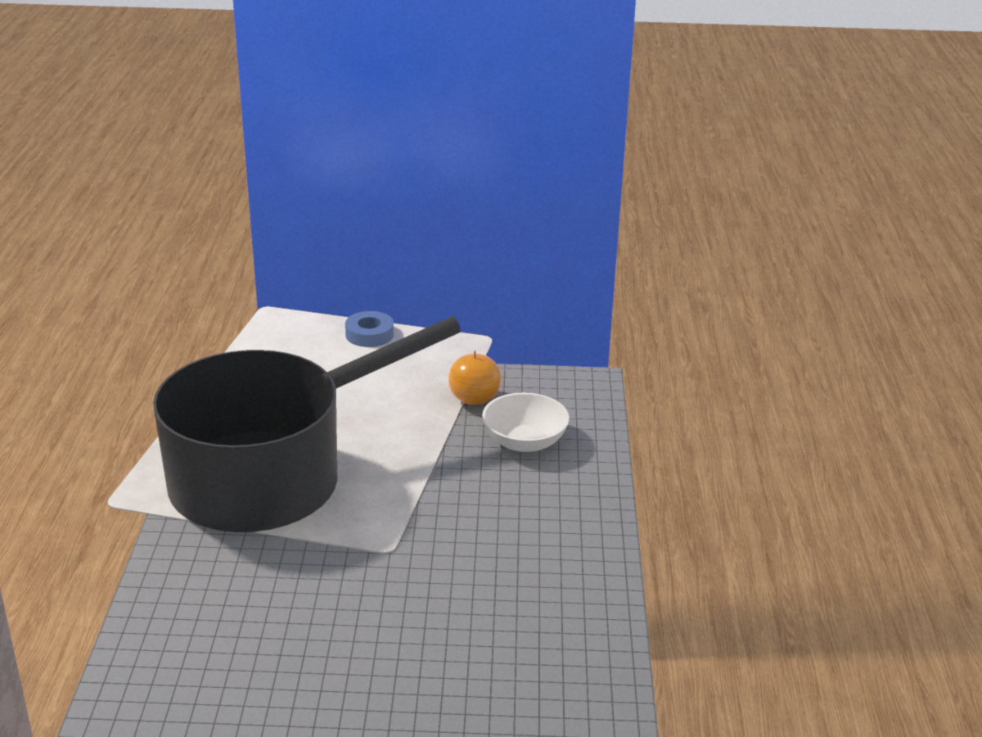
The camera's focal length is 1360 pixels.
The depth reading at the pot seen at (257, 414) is 1.63 m.
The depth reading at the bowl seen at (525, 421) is 1.67 m.
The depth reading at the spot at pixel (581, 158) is 2.02 m.
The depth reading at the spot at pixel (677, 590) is 2.72 m.
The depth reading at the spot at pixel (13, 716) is 2.12 m.
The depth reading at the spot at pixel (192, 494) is 1.47 m.
